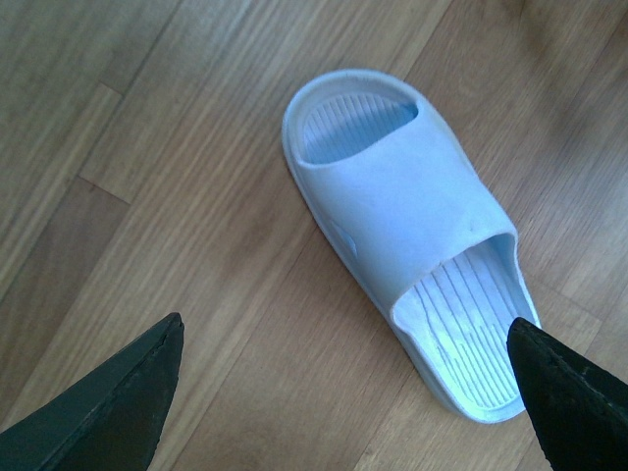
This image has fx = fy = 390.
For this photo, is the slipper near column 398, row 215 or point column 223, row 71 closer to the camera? The slipper near column 398, row 215.
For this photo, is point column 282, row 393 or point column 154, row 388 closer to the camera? Point column 154, row 388.
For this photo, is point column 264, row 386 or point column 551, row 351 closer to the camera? Point column 551, row 351.
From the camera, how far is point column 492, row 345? 243mm.
